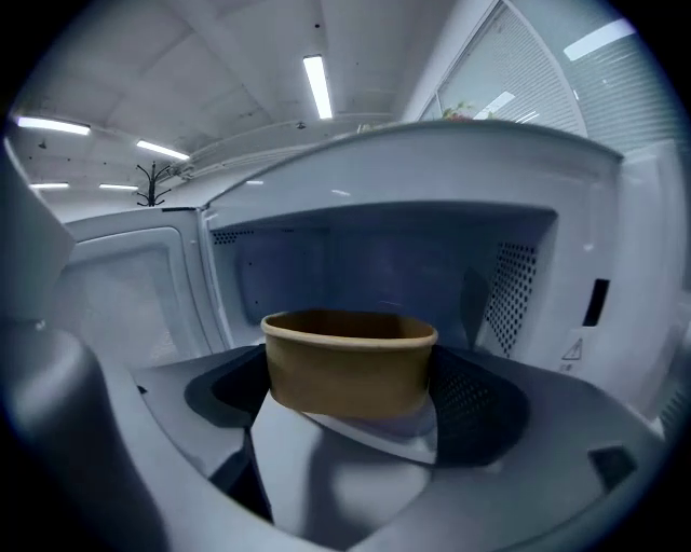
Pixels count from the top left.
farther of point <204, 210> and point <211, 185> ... Point <211, 185>.
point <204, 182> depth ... 3.75m.
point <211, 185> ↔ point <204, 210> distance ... 5.94m.
